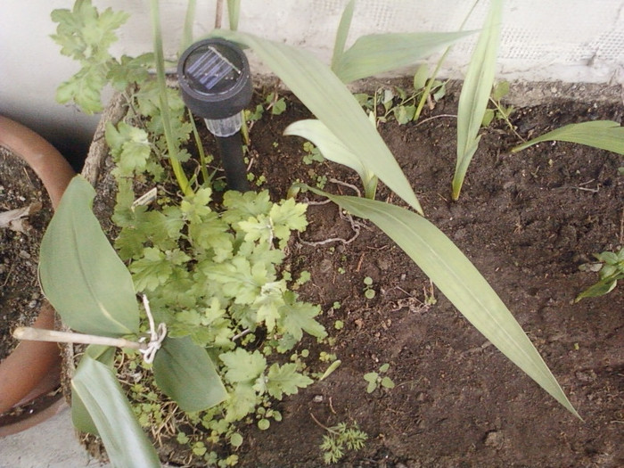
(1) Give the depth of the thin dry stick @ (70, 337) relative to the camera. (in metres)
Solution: 0.543 m
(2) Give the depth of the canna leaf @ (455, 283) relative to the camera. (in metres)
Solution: 0.632 m
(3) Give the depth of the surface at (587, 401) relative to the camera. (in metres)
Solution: 0.789 m
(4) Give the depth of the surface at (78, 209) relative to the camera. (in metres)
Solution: 0.592 m
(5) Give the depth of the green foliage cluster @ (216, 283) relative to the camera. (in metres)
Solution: 0.706 m
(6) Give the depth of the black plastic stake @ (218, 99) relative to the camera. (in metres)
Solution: 0.612 m
